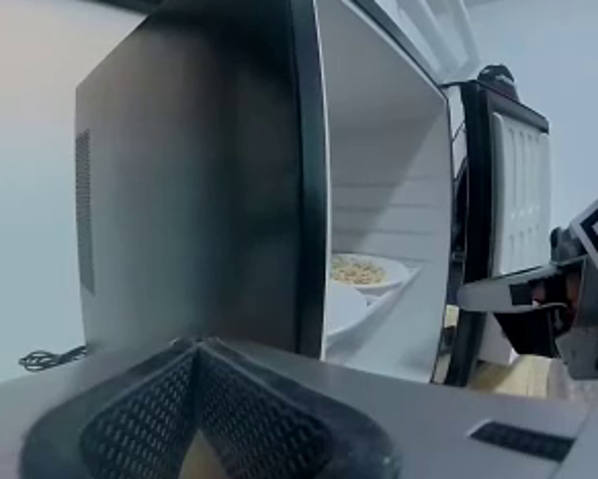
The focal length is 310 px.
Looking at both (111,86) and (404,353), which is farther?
(404,353)

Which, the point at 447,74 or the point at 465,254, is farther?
the point at 447,74

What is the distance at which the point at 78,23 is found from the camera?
2.038 feet

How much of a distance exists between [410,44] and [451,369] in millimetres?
468

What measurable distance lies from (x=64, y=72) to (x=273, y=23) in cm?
88.4

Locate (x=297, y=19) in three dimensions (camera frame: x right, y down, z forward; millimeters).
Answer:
(6, -100, 125)

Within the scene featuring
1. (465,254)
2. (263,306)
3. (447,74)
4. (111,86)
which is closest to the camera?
(263,306)

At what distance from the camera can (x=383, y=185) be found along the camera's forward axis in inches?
19.98

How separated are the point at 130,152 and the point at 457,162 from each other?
45.4 centimetres

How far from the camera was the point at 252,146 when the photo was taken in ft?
0.476

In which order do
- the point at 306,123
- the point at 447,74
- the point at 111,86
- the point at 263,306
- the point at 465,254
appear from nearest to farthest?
the point at 306,123, the point at 263,306, the point at 111,86, the point at 465,254, the point at 447,74

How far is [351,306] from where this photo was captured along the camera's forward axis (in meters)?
0.298

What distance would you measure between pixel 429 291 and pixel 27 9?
1164 millimetres

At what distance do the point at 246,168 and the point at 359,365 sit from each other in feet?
1.526

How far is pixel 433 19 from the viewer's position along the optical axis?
5.311 feet

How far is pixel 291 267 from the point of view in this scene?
0.144 meters

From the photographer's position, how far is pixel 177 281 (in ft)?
0.645

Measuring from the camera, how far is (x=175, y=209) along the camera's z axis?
189 mm

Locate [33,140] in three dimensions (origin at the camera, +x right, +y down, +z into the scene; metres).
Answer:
(-0.683, -0.251, 0.582)

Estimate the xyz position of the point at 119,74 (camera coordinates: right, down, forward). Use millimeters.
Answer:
(-151, -146, 215)

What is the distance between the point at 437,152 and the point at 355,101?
0.158m

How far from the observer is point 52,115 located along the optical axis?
0.613 m

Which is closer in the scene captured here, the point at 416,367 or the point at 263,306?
the point at 263,306
